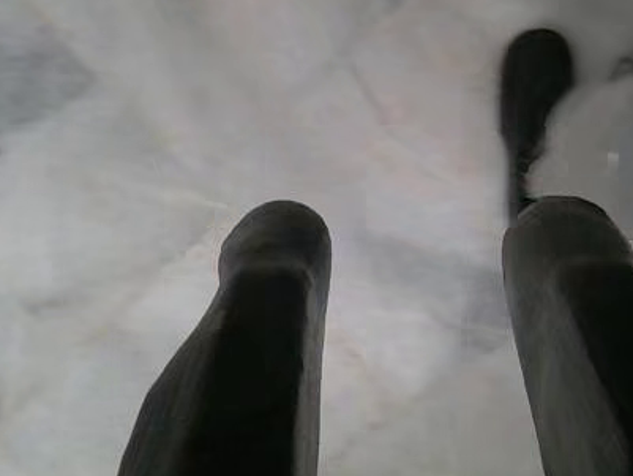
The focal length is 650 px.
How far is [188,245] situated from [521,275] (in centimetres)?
58.4

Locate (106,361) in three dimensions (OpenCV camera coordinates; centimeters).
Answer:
(-21.9, 12.9, 70.5)

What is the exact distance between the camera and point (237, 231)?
0.315ft

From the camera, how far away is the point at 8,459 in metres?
0.760

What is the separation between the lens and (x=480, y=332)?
0.631 meters

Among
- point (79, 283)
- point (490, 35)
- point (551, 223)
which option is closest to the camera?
point (551, 223)

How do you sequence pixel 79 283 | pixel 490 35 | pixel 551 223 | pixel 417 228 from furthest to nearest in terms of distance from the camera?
pixel 79 283 > pixel 417 228 > pixel 490 35 > pixel 551 223

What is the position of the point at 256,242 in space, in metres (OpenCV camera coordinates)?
(-0.008, 0.001, 0.088)

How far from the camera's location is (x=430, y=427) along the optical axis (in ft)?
2.180

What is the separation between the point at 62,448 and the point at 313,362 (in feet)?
2.466

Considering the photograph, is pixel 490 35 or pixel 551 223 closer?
pixel 551 223

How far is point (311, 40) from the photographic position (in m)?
0.578

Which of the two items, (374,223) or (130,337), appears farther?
(130,337)

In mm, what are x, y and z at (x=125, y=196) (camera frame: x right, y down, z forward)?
(-187, -41, 651)

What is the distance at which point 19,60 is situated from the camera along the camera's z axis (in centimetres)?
63.0

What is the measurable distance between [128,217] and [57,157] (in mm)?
90

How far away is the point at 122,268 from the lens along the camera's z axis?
0.672 m

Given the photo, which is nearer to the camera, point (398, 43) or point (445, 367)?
point (398, 43)

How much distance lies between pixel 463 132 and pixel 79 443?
532mm

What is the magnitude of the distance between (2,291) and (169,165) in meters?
0.234

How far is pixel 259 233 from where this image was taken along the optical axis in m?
0.091

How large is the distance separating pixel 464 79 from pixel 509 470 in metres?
0.402

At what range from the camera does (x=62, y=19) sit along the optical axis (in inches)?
24.11
